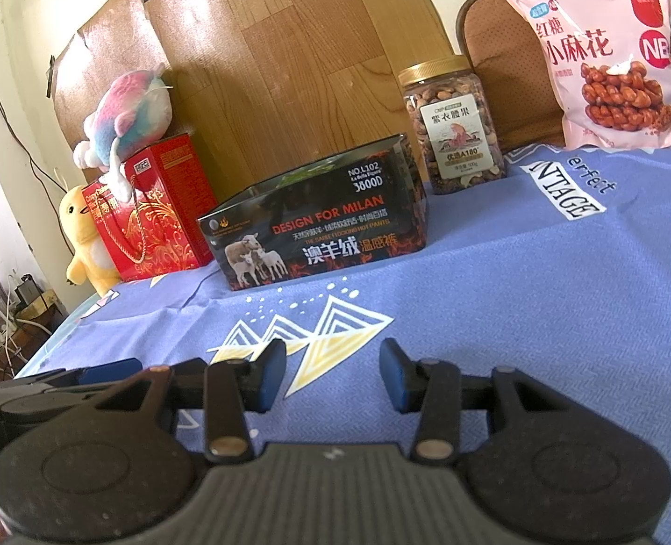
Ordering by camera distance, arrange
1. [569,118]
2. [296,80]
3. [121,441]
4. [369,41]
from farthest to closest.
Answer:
[296,80] → [369,41] → [569,118] → [121,441]

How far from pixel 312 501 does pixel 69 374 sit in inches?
9.18

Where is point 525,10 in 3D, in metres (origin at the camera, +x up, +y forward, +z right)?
(0.318, 0.286, 0.233)

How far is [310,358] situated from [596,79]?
403 mm

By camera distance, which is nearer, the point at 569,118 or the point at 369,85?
the point at 569,118

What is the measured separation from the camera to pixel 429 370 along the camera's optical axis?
95mm

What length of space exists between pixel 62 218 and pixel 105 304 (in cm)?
21.2

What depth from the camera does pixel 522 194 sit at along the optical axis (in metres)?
0.28

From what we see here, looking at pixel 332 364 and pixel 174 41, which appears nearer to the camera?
pixel 332 364

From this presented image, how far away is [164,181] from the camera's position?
428mm

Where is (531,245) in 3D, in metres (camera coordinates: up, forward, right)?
(0.018, 0.205, 0.131)

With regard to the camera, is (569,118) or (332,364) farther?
(569,118)

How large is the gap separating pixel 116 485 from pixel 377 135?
0.49m

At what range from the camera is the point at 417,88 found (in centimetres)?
34.2

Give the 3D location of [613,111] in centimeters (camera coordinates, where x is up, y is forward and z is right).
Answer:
(17.6, 26.1, 30.8)

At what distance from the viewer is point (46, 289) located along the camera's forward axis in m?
0.62

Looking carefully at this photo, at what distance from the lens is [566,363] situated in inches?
4.97

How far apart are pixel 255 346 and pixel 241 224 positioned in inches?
4.62

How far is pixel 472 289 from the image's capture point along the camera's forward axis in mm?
199

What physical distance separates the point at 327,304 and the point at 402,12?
1.283 ft

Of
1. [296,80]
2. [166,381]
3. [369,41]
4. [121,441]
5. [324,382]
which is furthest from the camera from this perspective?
[296,80]

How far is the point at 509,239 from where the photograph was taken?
0.22 metres

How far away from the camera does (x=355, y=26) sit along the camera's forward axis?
0.38 meters
